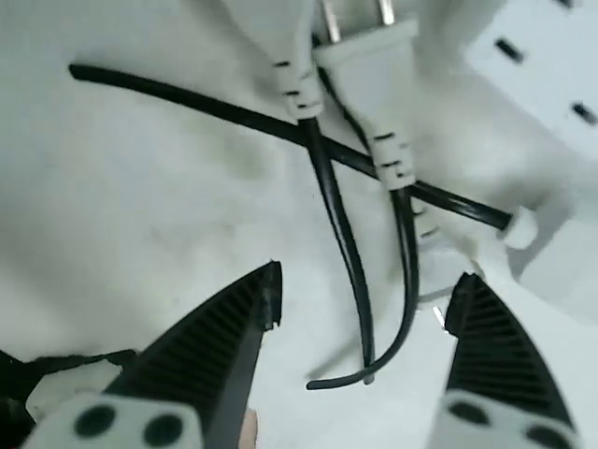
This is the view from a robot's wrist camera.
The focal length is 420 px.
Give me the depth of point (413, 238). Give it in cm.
Point (413, 238) sits about 13.4 cm away.
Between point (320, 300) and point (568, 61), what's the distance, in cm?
Roughly 11.0 cm in a straight line.
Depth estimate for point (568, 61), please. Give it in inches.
Roughly 3.5 in from the viewpoint.
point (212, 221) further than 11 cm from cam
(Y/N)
Y
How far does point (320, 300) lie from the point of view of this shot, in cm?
It's 16.4 cm away.
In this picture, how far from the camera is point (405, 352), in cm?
17.5 cm, roughly.
